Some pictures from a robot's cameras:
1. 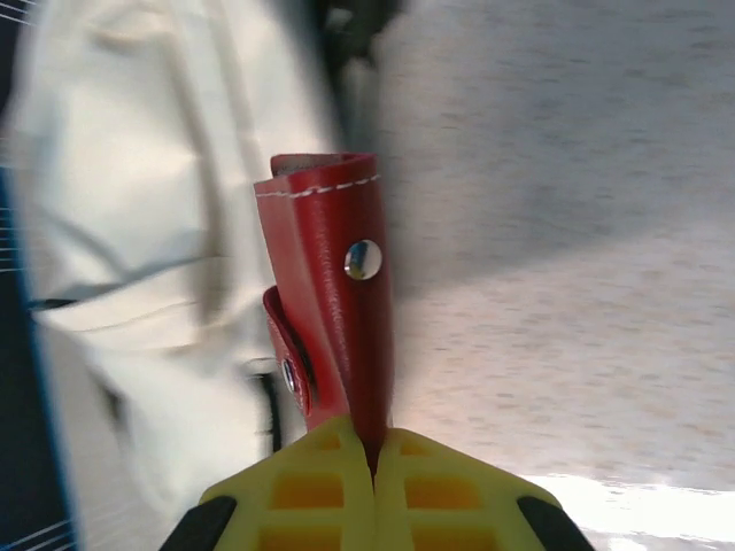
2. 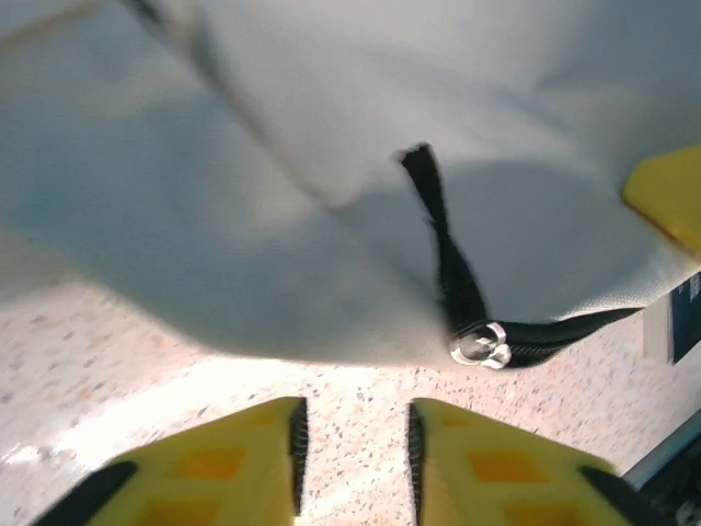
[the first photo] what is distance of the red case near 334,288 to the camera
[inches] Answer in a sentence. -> The camera sees the red case near 334,288 at a depth of 2.9 inches.
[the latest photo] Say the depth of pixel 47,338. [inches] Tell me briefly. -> The image puts pixel 47,338 at a depth of 4.7 inches.
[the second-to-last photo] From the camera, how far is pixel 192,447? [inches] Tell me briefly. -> In camera coordinates, pixel 192,447 has a depth of 12.7 inches.
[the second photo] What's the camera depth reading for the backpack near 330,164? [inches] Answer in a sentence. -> In camera coordinates, the backpack near 330,164 has a depth of 5.8 inches.
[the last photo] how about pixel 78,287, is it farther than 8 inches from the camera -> Nope.
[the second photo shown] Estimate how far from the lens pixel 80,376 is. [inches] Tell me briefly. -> The camera is separated from pixel 80,376 by 4.9 inches.
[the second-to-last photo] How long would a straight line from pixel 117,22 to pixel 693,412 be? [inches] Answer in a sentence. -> A straight line from pixel 117,22 to pixel 693,412 would be 13.0 inches long.
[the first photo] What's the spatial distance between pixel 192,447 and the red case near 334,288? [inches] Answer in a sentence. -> Between pixel 192,447 and the red case near 334,288, the distance is 11.9 inches.
